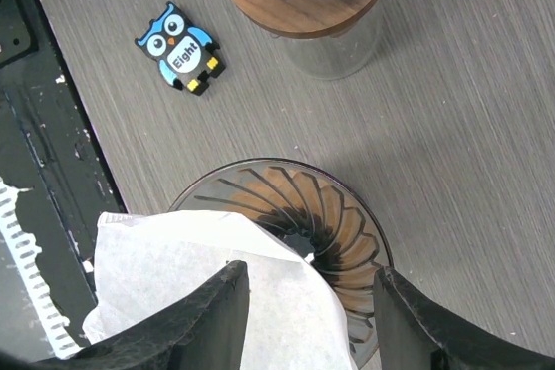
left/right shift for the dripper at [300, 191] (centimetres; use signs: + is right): -0.5
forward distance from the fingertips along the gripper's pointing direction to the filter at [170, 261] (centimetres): 1.0
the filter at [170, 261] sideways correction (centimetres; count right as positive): -5.2
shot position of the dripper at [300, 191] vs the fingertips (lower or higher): higher
